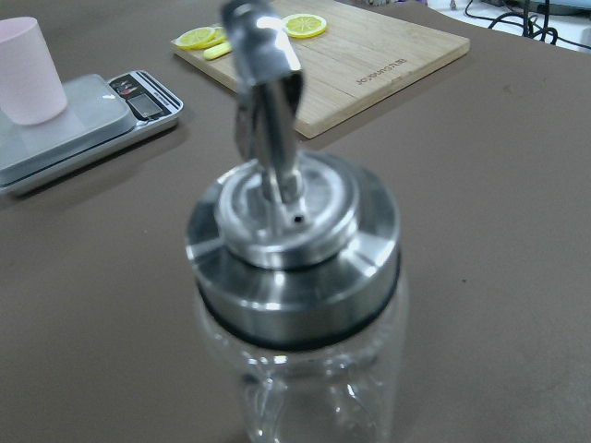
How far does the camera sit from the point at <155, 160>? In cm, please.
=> The z-distance from the camera to the point at <155, 160> is 42.7cm.
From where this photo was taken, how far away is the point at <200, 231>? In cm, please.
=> Seen from the camera, the point at <200, 231> lies at a depth of 9.8cm.
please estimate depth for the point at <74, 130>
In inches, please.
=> The estimated depth of the point at <74, 130> from the camera is 16.3in.
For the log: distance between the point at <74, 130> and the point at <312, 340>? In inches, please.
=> The point at <74, 130> and the point at <312, 340> are 15.9in apart.
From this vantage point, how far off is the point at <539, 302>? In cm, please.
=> The depth of the point at <539, 302> is 25.9cm.
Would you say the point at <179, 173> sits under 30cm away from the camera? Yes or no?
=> no
